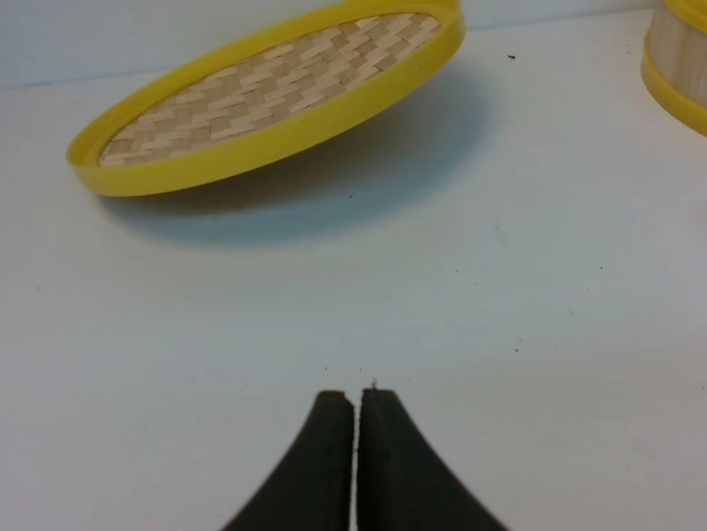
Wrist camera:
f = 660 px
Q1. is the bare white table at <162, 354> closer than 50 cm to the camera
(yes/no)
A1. yes

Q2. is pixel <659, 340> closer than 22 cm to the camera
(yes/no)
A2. no

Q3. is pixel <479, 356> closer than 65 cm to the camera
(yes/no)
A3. yes

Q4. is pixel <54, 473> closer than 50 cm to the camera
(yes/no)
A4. yes

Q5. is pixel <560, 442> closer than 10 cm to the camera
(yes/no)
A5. no

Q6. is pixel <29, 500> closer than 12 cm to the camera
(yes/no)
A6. no

